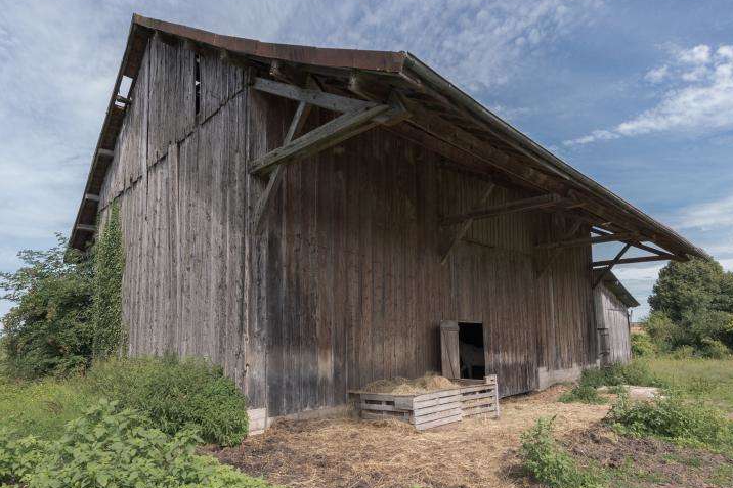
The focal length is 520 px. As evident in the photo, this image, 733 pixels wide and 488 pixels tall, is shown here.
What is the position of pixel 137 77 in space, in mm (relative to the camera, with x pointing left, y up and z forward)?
(5310, 3920, 12897)

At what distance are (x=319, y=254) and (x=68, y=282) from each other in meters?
8.70

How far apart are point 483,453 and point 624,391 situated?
3642mm

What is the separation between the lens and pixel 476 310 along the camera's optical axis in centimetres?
1123

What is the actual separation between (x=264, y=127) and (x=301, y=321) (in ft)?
9.66

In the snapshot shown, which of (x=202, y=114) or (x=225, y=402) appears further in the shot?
(x=202, y=114)

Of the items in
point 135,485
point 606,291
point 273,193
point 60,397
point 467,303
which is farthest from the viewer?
point 606,291

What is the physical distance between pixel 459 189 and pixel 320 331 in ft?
15.7

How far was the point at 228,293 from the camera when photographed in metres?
7.84

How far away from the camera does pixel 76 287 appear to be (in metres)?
13.9

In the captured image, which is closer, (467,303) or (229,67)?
(229,67)

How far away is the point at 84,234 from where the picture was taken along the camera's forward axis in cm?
1740

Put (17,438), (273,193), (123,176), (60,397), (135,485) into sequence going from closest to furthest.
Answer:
(135,485), (17,438), (273,193), (60,397), (123,176)

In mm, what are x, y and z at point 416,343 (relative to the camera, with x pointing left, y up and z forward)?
(-952, -1861, 9582)

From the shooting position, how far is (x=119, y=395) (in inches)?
276

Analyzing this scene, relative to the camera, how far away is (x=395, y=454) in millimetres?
5871

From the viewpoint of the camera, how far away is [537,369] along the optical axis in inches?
509

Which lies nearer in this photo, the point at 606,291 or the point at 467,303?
the point at 467,303

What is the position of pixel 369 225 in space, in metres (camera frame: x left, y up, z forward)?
(-0.07, 0.32, 9.09)

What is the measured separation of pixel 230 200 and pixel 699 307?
36.8 metres

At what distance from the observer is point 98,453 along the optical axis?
4298 mm

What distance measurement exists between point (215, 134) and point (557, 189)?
6152 mm

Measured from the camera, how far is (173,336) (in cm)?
959
